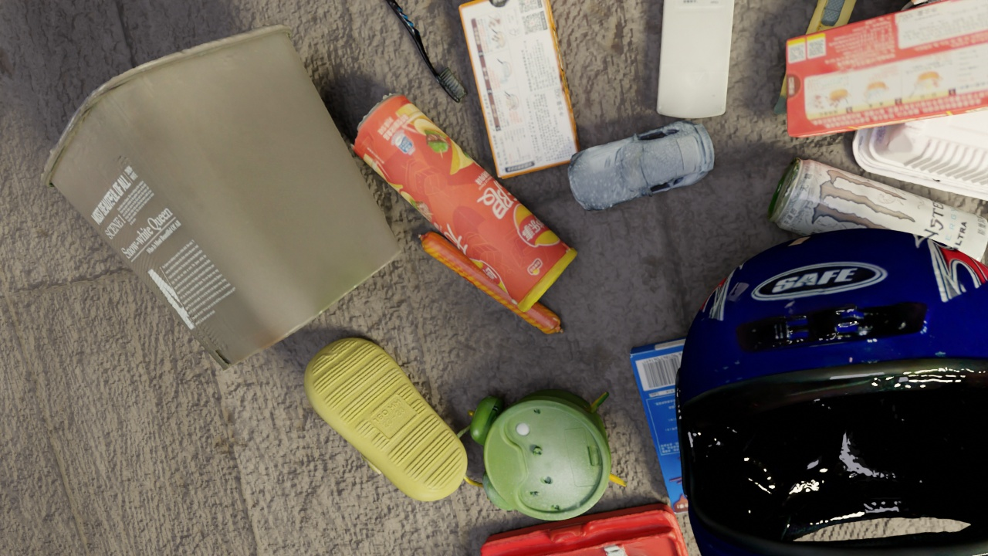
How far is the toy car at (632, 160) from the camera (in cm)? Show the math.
Edge pixels: (569, 187), (712, 144)
Real size across the line of sight: about 12.5 cm
Size in the image = sqrt((712 - 569)^2 + (187 - 144)^2) = 149 px
Focal length: about 710 px
Depth = focal length * real size / size in the image = 710 * 12.5 / 149 = 59.6 cm
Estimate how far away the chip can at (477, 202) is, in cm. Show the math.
Edge pixels: (369, 111), (551, 285)
Real size across the line of sight: about 22.4 cm
Size in the image = sqrt((551 - 369)^2 + (285 - 111)^2) = 252 px
Depth = focal length * real size / size in the image = 710 * 22.4 / 252 = 63.1 cm
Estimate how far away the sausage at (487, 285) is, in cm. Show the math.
Edge pixels: (420, 235), (562, 331)
Real size across the line of sight: about 16.1 cm
Size in the image = sqrt((562 - 420)^2 + (331 - 235)^2) = 171 px
Depth = focal length * real size / size in the image = 710 * 16.1 / 171 = 66.8 cm
